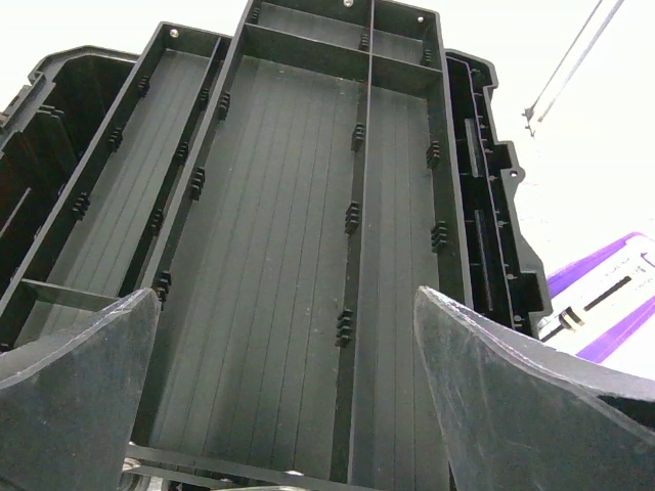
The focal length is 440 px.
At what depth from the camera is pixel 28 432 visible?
7.2 centimetres

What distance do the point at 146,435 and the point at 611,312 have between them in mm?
296

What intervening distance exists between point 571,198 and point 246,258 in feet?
1.671

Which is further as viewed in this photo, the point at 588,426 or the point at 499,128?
the point at 499,128

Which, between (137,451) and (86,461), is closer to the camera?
(86,461)

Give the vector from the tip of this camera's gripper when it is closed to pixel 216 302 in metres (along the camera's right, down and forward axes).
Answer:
(-0.044, 0.012, 0.080)

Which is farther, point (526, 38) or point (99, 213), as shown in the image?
point (526, 38)

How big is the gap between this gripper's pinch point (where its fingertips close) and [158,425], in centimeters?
9.4

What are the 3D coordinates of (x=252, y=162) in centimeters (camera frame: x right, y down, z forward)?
(-5.0, -5.5, 28.7)

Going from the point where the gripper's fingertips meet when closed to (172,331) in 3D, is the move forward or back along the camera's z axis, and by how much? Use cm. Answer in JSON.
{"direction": "forward", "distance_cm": 6.6}

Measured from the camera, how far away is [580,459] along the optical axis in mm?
69

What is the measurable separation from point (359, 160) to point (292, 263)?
0.288 feet

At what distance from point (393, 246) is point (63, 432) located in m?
0.214

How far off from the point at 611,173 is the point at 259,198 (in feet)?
1.514

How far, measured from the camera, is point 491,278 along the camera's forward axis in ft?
0.982

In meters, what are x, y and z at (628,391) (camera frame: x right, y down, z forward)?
(0.043, 0.021, 0.067)

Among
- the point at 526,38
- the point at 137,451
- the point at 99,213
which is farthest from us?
the point at 526,38

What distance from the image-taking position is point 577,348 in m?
0.333

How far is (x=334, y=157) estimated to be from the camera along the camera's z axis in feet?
0.990

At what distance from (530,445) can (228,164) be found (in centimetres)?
24.2

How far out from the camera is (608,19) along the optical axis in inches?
22.81

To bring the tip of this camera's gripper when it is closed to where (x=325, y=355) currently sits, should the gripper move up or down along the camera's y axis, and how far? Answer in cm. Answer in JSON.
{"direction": "down", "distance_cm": 3.9}

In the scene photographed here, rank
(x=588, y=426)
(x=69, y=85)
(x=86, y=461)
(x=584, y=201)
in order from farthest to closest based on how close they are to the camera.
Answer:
1. (x=584, y=201)
2. (x=69, y=85)
3. (x=86, y=461)
4. (x=588, y=426)

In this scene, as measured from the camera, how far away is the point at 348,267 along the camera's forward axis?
0.255m

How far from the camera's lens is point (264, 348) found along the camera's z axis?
0.728 ft

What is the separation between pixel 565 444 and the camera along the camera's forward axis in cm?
7.2

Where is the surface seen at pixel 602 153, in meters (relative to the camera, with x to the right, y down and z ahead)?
(0.331, -0.111, 0.562)
